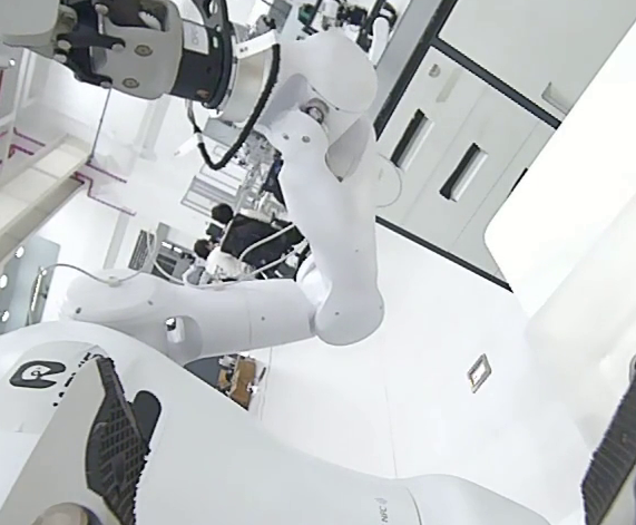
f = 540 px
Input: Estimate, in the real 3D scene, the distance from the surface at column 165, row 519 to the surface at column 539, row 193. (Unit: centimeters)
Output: around 70.8 cm
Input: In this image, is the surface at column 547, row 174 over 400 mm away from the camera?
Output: yes
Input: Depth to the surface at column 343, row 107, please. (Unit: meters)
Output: around 0.493 m
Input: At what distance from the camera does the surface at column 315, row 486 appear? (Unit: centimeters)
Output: around 46.3 cm
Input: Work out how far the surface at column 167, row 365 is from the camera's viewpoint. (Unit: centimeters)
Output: around 48.9 cm
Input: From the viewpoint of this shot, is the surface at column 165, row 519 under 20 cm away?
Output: no
